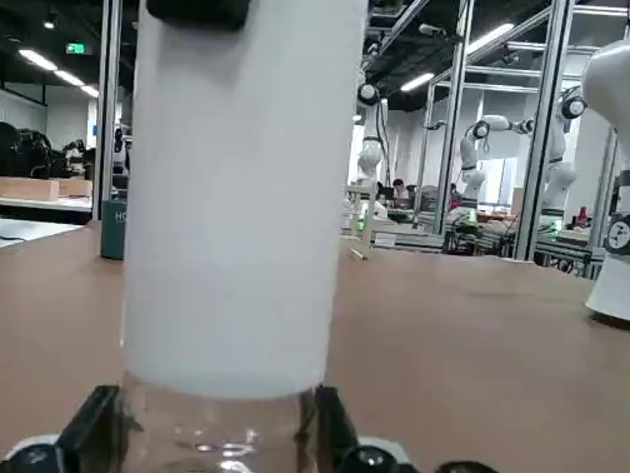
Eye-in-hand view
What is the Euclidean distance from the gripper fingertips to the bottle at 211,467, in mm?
Approximately 28 mm.
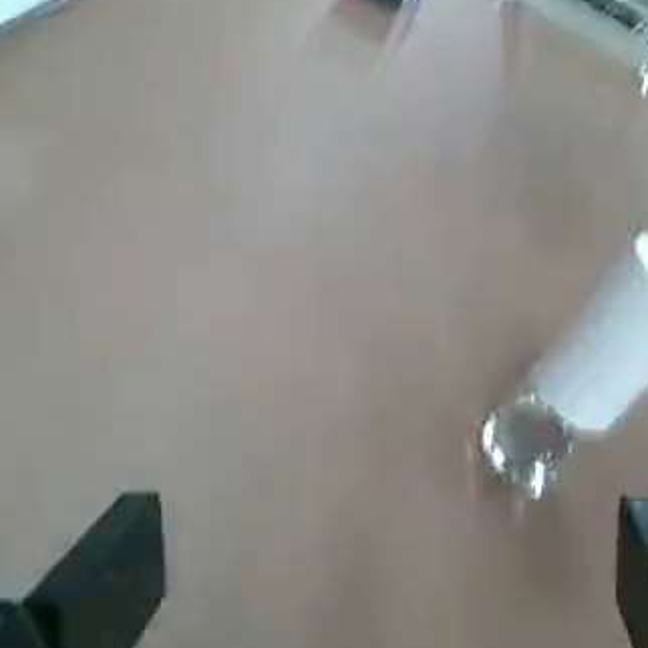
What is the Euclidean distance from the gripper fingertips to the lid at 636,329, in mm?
Approximately 307 mm.
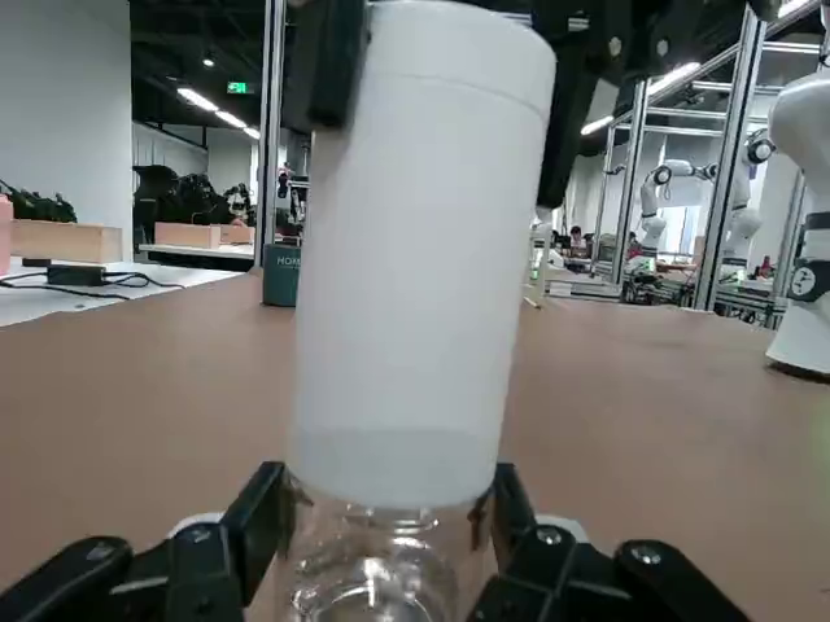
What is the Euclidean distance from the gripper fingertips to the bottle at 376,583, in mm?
Approximately 36 mm.
